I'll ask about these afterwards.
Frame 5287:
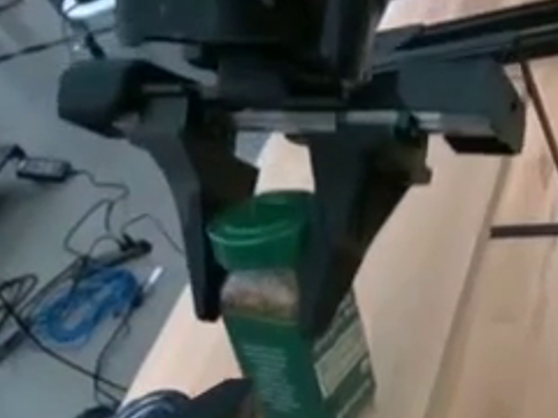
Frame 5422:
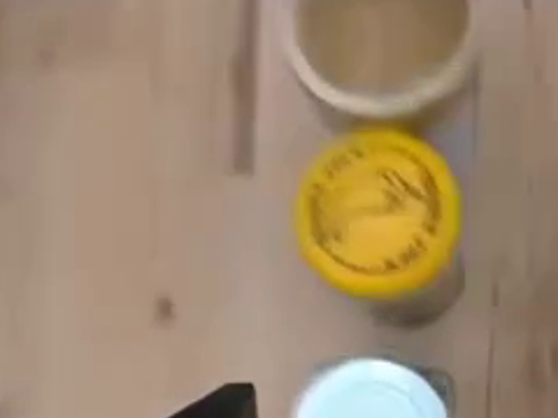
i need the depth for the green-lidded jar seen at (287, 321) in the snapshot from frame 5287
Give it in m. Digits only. 0.28
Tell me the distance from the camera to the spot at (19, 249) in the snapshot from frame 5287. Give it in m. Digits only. 2.78
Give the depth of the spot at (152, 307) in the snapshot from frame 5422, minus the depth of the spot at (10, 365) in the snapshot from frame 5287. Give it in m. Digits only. -1.95
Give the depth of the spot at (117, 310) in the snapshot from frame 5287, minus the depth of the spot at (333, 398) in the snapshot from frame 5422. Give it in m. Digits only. 2.01
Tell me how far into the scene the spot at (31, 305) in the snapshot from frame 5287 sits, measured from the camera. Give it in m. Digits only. 2.46
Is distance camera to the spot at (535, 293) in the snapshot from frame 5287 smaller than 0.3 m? nope
